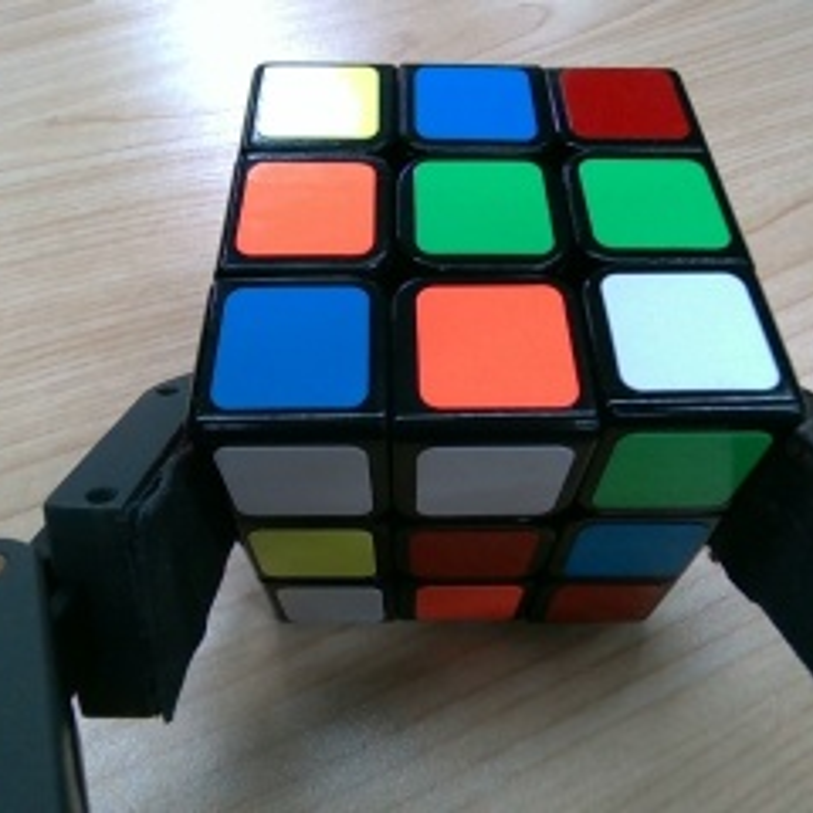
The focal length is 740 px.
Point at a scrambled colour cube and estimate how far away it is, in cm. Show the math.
Pixel: (475, 306)
Endpoints: (201, 343), (777, 343)
Apparent size = 777 − 201 = 576 px
Real size ≈ 5.4 cm
Distance from the camera = focal length × real size / apparent size = 740 × 5.4 / 576 = 6.9 cm
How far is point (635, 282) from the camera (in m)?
0.072
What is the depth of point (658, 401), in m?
0.065
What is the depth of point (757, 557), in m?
0.081
